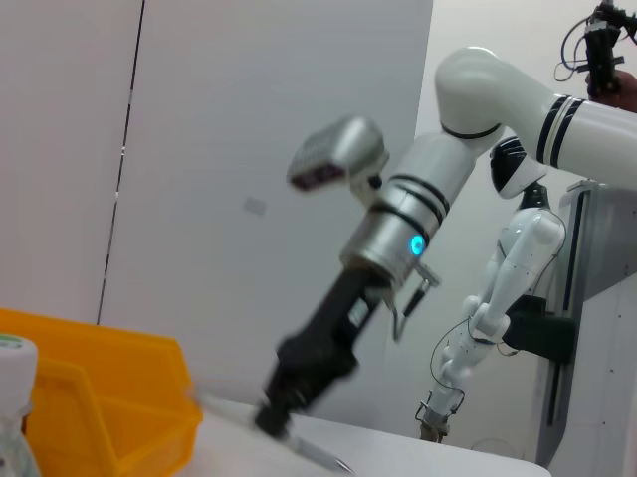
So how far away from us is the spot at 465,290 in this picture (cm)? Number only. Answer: 232.1
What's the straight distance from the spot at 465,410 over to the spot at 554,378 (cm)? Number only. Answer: 46.5
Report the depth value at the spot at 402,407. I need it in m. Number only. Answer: 2.338
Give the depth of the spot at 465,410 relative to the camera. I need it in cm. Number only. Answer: 229.3
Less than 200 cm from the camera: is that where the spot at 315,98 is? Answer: Yes
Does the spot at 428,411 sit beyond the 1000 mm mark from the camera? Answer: Yes
